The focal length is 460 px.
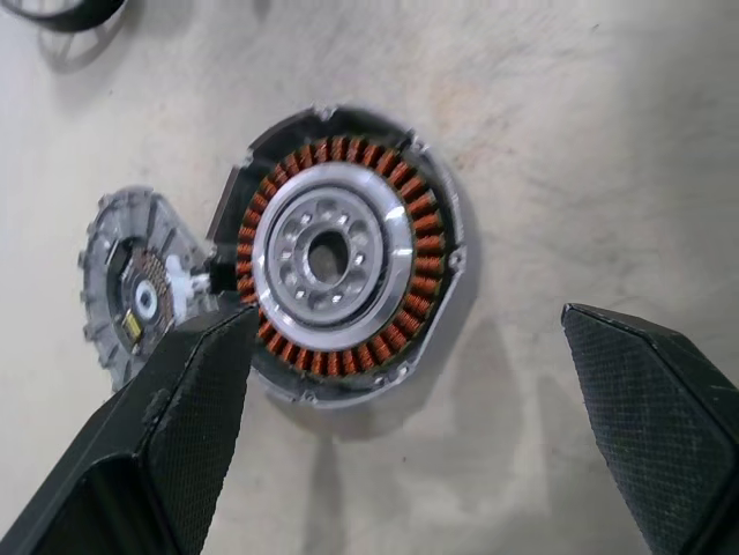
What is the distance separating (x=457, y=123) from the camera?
13.7cm

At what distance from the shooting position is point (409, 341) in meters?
0.132

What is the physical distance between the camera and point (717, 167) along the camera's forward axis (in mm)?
108

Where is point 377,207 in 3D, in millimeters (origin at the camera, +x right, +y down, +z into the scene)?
(3, -22, 136)

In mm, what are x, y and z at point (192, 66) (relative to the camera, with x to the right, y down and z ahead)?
(-73, -90, 188)

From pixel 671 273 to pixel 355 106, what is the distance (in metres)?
0.101

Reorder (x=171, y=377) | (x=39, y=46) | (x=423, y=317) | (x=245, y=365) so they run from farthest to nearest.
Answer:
(x=39, y=46) > (x=423, y=317) > (x=245, y=365) > (x=171, y=377)

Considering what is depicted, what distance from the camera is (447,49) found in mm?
140

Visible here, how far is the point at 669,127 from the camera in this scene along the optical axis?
112mm

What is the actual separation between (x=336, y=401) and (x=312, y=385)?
0.011 meters

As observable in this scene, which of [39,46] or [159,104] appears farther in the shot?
[39,46]

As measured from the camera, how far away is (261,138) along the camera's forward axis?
0.160 metres

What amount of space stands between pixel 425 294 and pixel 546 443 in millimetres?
52

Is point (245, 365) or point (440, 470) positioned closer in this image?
point (245, 365)

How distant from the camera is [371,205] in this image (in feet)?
0.451

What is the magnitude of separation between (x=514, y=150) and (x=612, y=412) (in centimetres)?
7.7

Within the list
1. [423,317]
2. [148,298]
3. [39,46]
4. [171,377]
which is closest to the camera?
[171,377]

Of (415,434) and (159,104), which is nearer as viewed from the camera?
(415,434)

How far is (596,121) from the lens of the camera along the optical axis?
12.0 cm

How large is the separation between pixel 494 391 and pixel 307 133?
0.334 feet

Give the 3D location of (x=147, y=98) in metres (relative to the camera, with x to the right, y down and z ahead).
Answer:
(-0.098, -0.081, 0.200)

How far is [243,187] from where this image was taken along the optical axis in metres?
0.165

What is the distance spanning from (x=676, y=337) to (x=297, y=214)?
0.108 meters
